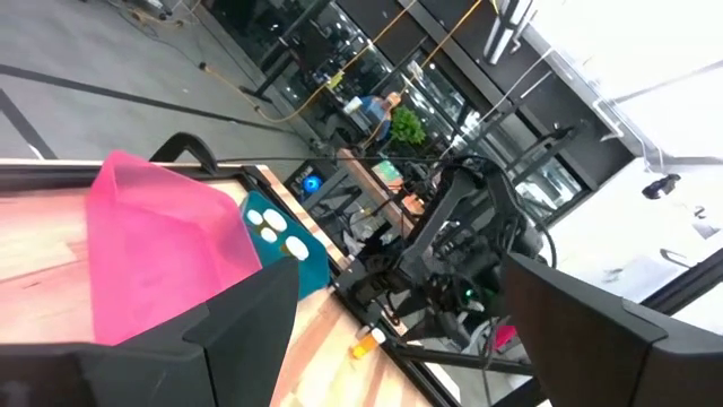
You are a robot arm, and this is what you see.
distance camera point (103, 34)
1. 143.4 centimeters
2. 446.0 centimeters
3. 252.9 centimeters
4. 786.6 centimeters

3. 252.9 centimeters

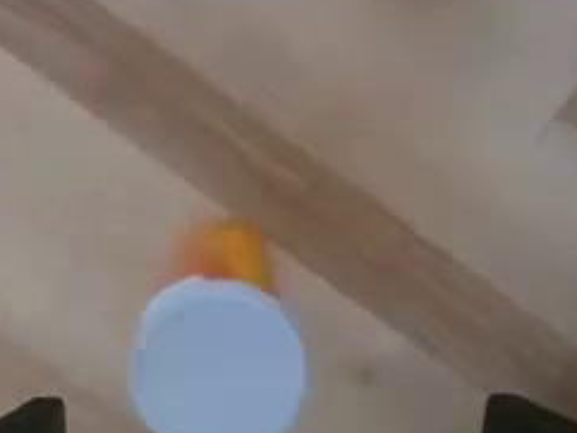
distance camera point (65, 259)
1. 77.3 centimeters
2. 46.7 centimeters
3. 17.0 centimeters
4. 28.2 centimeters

3. 17.0 centimeters

